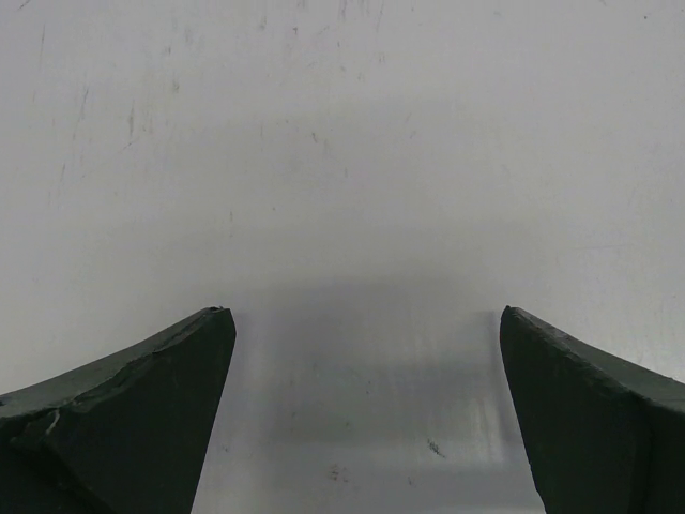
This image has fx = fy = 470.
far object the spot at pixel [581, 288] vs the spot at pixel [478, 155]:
The spot at pixel [478, 155].
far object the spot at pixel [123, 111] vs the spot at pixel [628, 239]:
The spot at pixel [123, 111].
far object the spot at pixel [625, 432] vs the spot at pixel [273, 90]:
The spot at pixel [273, 90].
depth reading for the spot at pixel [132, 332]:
0.20 meters.
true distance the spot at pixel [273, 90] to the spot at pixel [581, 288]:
0.16 meters.
